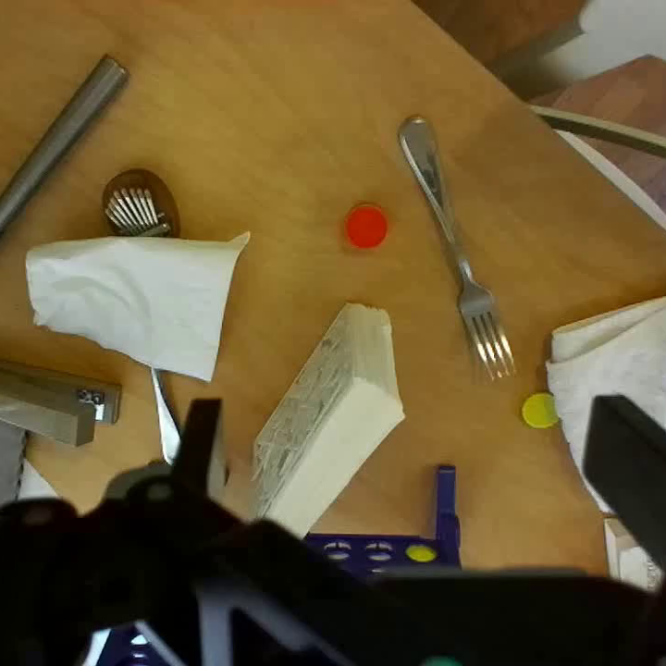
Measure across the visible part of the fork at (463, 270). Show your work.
Real size ~ 22.0 cm
Opposite edges: (410, 118), (501, 376)
Size in the image = sqrt((501 - 410)**2 + (376 - 118)**2) = 274 px
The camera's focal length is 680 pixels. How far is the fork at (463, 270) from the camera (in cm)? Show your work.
Distance = focal length * real size / size in the image = 680 * 22.0 / 274 = 54.6 cm
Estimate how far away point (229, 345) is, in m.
0.574
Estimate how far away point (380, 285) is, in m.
0.544
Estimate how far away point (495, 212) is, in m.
0.515
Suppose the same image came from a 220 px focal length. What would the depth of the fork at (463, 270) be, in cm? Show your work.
Distance = focal length * real size / size in the image = 220 * 22.0 / 274 = 17.7 cm
